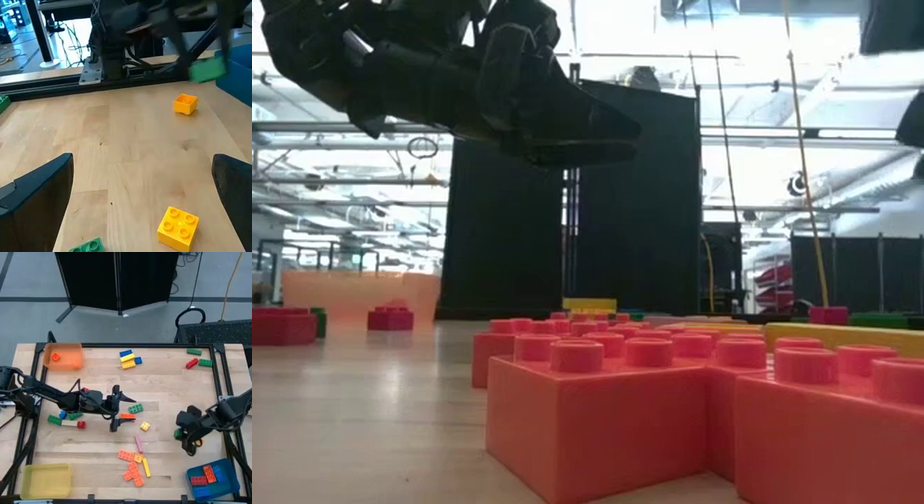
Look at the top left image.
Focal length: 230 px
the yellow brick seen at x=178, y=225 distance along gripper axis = 0.076 meters
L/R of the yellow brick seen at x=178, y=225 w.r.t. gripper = Right
